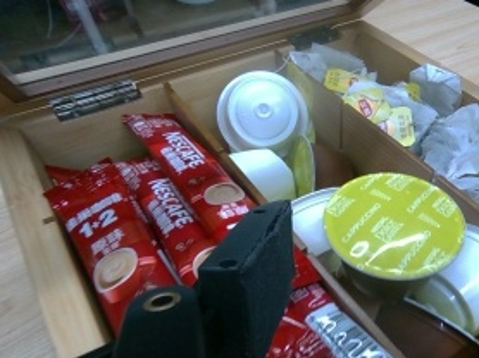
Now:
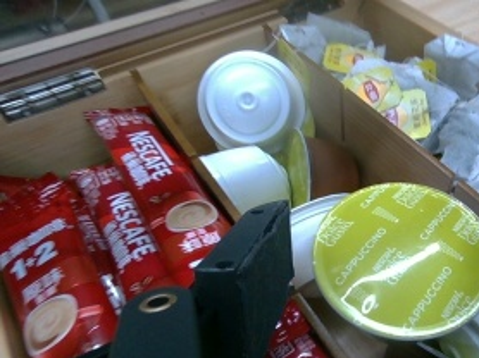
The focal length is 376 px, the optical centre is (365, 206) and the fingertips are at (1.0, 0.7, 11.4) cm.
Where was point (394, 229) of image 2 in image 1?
[387, 204]
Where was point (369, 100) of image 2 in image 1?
[364, 115]
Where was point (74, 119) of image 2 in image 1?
[114, 122]
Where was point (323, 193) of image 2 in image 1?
[325, 186]
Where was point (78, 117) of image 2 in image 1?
[117, 120]
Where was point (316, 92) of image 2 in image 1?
[318, 106]
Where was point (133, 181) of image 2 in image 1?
[172, 168]
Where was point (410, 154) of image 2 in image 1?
[399, 155]
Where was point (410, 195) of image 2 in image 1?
[399, 182]
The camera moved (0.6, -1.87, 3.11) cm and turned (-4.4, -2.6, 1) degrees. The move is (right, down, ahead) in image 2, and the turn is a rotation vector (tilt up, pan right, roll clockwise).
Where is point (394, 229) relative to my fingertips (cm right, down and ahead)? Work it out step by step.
In image 1: (387, 204)
Lens distortion: small
Without the rotation = (387, 204) rotated by (4.4, 2.6, -1) degrees = (404, 174)
Disparity in y = 174 - 229 = -55 px
Pixels from centre = 174 - 206 = -32 px
Depth = (focal length · move down - pixels from centre · move ahead) / disparity = (376 · (-1.87) - (-32) · 3.11) / (-55) = (-703.12 - (-99.52)) / (-55) = -603.6 / (-55) = 11.0 cm
Right of the camera = (x - centre x) · depth / focal length = (394 - 365) · 11.0 / 376 = 0.8 cm
Down from the camera = (y - centre y) · depth / focal length = (229 - 206) · 11.0 / 376 = 0.7 cm
Offset = (right, down, depth) - fingertips = (0.8, 0.7, 11.0) - (1.0, 0.7, 11.4) = (-0.2, 0.0, -0.4) cm
Between the fingers? yes
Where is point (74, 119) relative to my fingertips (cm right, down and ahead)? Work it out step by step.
In image 1: (114, 122)
Lens distortion: small
Without the rotation = (114, 122) rotated by (4.4, 2.6, -1) degrees = (132, 98)
Disparity in x = 132 - 74 = 58 px
Pixels from centre = 132 - 365 = -233 px
Depth = (focal length · move right - pixels from centre · move ahead) / disparity = (376 · 0.6 - (-233) · 3.11) / 58 = (225.6 - (-724.63)) / 58 = 950.23 / 58 = 16.4 cm
Right of the camera ≈ -12.9 cm
Down from the camera ≈ -3.9 cm
Offset = (right, down, depth) - fingertips = (-12.9, -3.9, 16.4) - (1.0, 0.7, 11.4) = (-13.9, -4.6, 5.0) cm
Between the fingers? no
